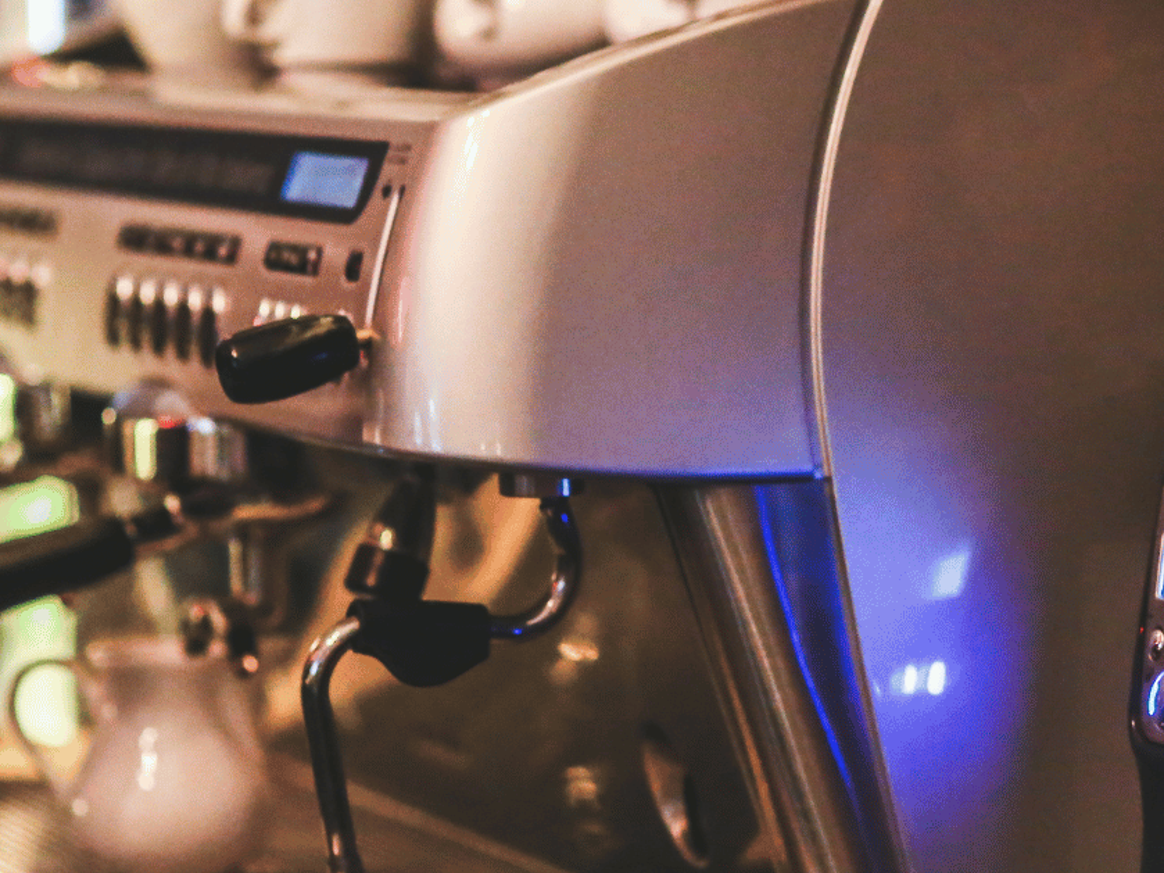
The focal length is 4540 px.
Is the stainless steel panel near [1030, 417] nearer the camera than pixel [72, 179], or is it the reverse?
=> The stainless steel panel near [1030, 417].
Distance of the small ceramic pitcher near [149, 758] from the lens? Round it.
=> 183 cm.
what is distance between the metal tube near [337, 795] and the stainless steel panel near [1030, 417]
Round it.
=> 29 cm.
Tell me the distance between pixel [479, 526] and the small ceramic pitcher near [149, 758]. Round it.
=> 16 cm.
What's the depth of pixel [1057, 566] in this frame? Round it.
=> 168 cm.
